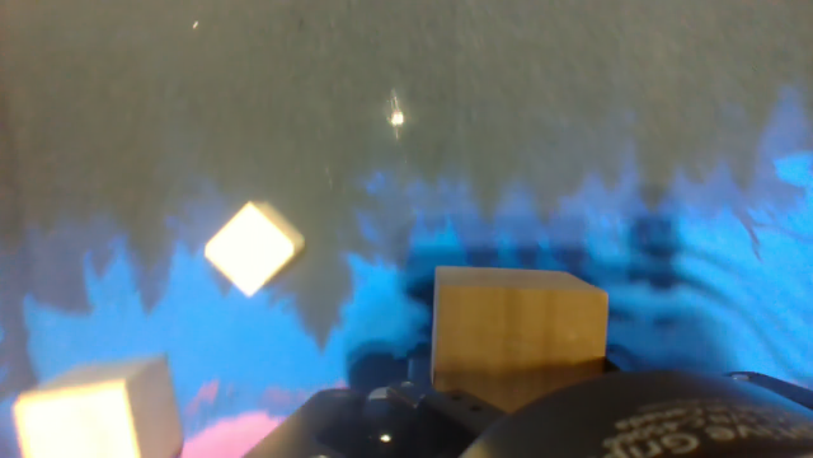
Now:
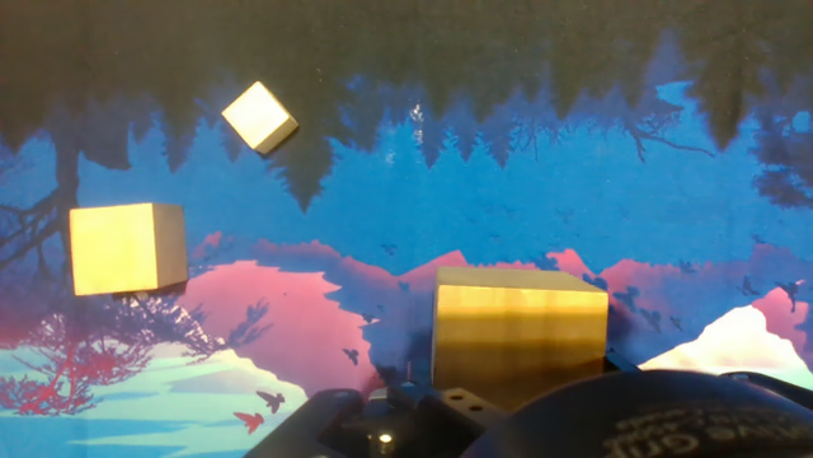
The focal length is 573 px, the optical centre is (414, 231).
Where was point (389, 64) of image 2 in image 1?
[419, 154]
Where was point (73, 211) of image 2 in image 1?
[20, 402]
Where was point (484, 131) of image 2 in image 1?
[548, 234]
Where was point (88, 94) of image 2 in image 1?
[28, 220]
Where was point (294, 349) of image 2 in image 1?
out of view
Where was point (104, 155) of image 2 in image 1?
[58, 297]
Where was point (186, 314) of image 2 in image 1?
out of view
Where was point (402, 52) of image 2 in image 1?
[434, 138]
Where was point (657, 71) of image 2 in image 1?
[770, 142]
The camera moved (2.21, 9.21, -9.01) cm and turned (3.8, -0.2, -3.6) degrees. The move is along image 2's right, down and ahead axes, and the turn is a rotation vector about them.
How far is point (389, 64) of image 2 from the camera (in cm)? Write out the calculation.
Match in image 1: (419, 154)
Lens distortion: small
With the camera's turn undone = (419, 154) rotated by (-3.8, 0.2, 3.6) degrees = (425, 193)
Disparity in y = 193 - 64 = 129 px
Pixels from centre = 193 - 231 = -38 px
Depth = (focal length * move down - pixels from centre * move ahead) / disparity = (573 * 9.21 - (-38) * (-9.01)) / 129 = (5277.33 - 342.38) / 129 = 4934.95 / 129 = 38.3 cm
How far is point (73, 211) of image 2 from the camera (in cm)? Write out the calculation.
Match in image 1: (20, 402)
Lens distortion: small
With the camera's turn undone = (20, 402) rotated by (-3.8, 0.2, 3.6) degrees = (3, 418)
Disparity in y = 418 - 211 = 207 px
Pixels from centre = 418 - 231 = 187 px
Depth = (focal length * move down - pixels from centre * move ahead) / disparity = (573 * 9.21 - 187 * (-9.01)) / 207 = (5277.33 - (-1684.87)) / 207 = 6962.2 / 207 = 33.6 cm
